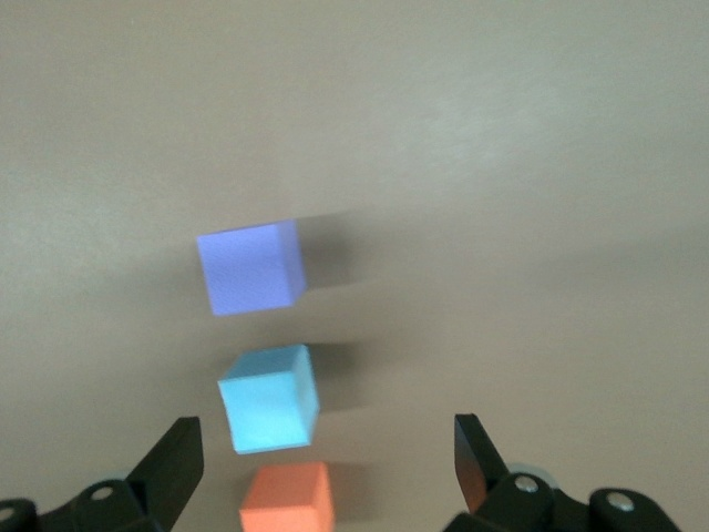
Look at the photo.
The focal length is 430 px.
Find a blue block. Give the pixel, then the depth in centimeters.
x=268, y=399, 32.1 cm

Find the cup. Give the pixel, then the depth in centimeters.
Not in the image

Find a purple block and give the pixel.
x=250, y=269

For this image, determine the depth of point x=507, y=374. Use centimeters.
Approx. 37.4 cm

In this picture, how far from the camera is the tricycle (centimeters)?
Tricycle not visible

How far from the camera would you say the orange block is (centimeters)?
Approx. 36.8 cm

